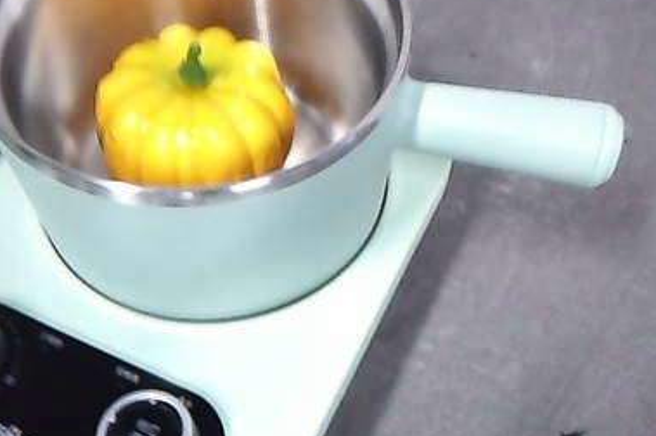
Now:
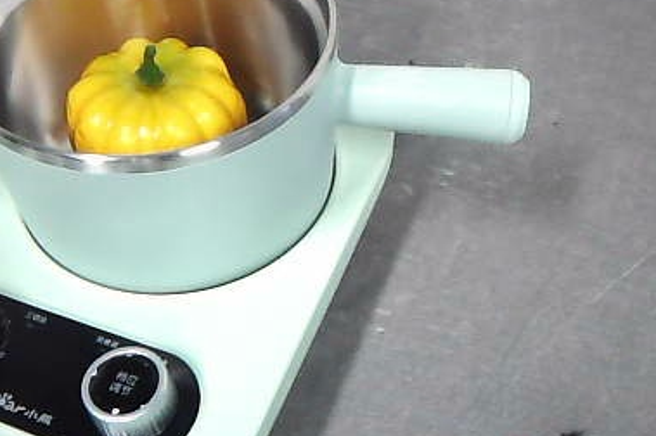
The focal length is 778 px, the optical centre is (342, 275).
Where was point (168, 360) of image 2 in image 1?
[194, 407]
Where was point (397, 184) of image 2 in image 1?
[449, 200]
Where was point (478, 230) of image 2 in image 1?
[535, 259]
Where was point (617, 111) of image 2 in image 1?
out of view
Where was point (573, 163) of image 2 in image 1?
[644, 188]
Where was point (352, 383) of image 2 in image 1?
[387, 424]
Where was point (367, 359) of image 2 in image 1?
[405, 398]
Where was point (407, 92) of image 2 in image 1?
[484, 123]
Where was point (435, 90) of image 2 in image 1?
[516, 123]
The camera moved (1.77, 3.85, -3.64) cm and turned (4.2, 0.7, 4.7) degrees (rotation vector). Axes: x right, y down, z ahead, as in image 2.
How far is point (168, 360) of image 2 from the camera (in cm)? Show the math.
Match in image 1: (194, 407)
Lens distortion: small
Without the rotation = (194, 407) rotated by (-4.2, -0.7, -4.7) degrees = (196, 479)
Disparity in y = 479 − 360 = 119 px
Pixels from centre = 479 − 275 = 204 px
Depth = (focal length × move down − pixels from centre × move ahead) / disparity = (778 × 3.85 − 204 × (-3.64)) / 119 = (2995.3 − (-742.56)) / 119 = 3737.86 / 119 = 31.4 cm
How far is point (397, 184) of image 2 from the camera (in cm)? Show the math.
Match in image 1: (449, 200)
Lens distortion: small
Without the rotation = (449, 200) rotated by (-4.2, -0.7, -4.7) degrees = (435, 249)
Disparity in y = 249 − 184 = 65 px
Pixels from centre = 249 − 275 = -26 px
Depth = (focal length × move down − pixels from centre × move ahead) / disparity = (778 × 3.85 − (-26) × (-3.64)) / 65 = (2995.3 − 94.64) / 65 = 2900.66 / 65 = 44.6 cm
